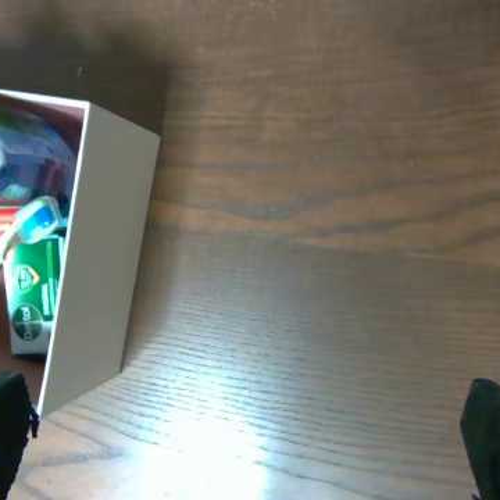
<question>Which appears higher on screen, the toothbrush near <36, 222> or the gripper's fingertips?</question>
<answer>The toothbrush near <36, 222> is higher in the photo.</answer>
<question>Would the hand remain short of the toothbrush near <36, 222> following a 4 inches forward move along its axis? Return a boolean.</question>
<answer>true</answer>
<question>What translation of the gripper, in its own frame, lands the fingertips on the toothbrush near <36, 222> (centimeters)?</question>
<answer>The gripper should go 14.2 centimeters to the left, 4.2 centimeters down and 21.7 centimeters forward.</answer>
